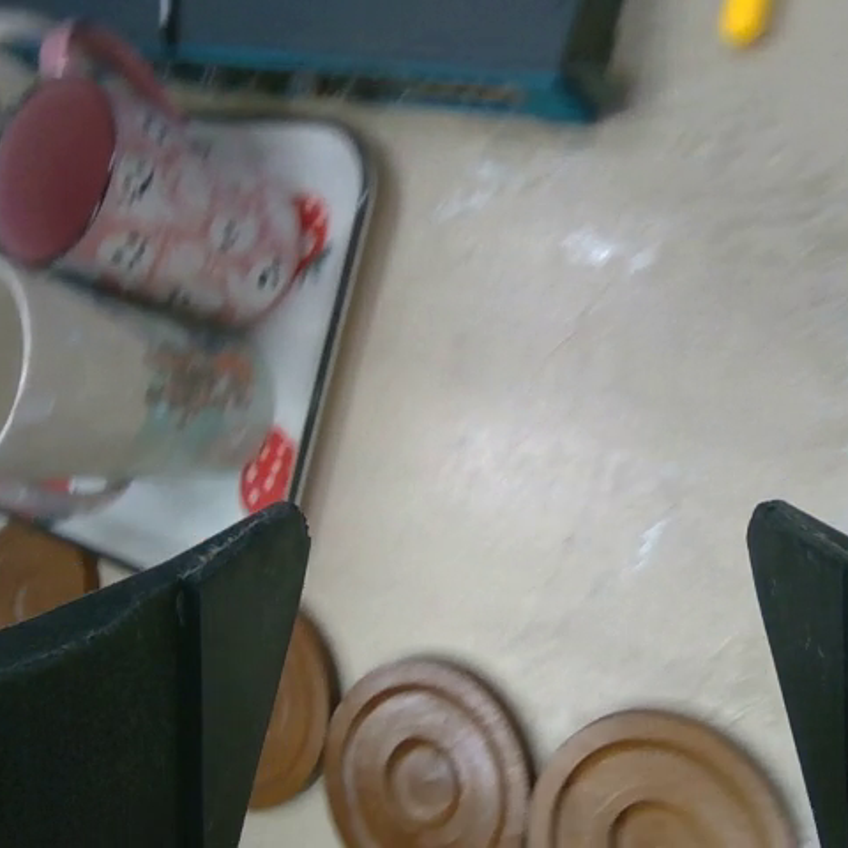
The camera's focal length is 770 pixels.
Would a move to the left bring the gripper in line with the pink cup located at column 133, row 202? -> yes
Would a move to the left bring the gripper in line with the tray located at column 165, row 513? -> yes
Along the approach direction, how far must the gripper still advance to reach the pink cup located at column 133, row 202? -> The pink cup located at column 133, row 202: 0.192 m.
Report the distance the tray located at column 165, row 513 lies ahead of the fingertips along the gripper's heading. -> Roughly 0.158 m ahead of the tips.
